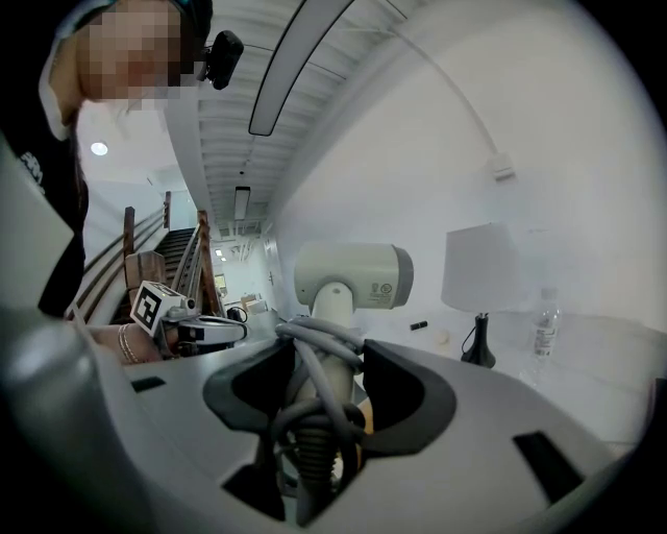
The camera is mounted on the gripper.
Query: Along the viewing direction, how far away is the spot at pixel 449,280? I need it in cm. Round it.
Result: 32 cm from the camera.
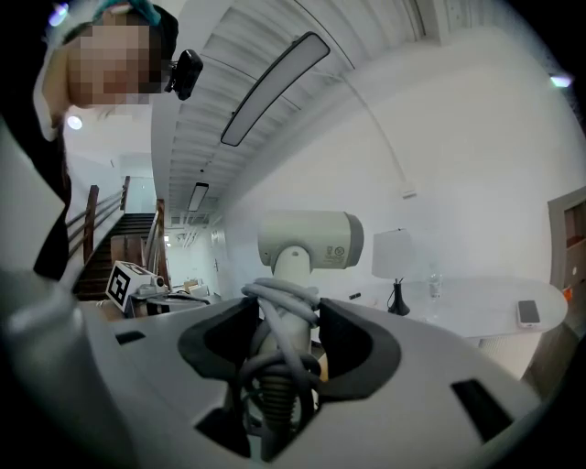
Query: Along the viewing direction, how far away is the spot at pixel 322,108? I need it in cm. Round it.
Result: 115 cm from the camera.
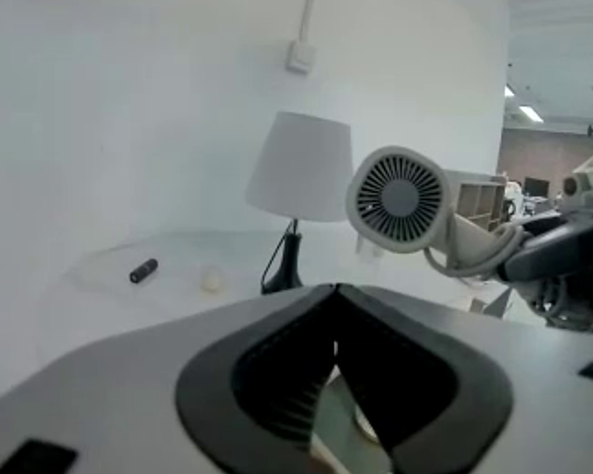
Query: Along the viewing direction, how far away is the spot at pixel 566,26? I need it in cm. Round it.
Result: 134 cm from the camera.
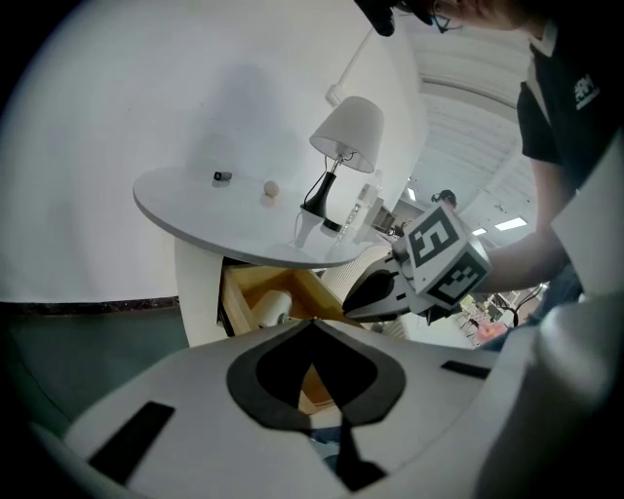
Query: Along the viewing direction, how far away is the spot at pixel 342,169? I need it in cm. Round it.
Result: 96 cm from the camera.
